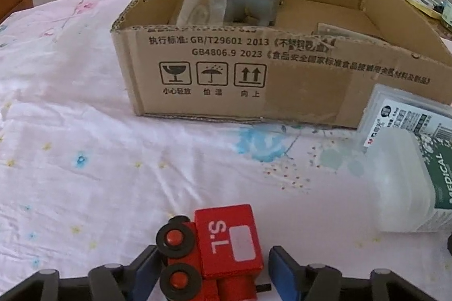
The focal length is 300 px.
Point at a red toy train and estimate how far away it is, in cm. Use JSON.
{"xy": [213, 254], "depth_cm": 13.0}
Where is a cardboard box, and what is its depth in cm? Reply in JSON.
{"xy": [280, 73], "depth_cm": 17.6}
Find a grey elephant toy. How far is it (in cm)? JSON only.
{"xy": [260, 4], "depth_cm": 24.4}
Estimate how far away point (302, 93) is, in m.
0.187
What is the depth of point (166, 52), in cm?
16.9
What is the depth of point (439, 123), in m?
0.162
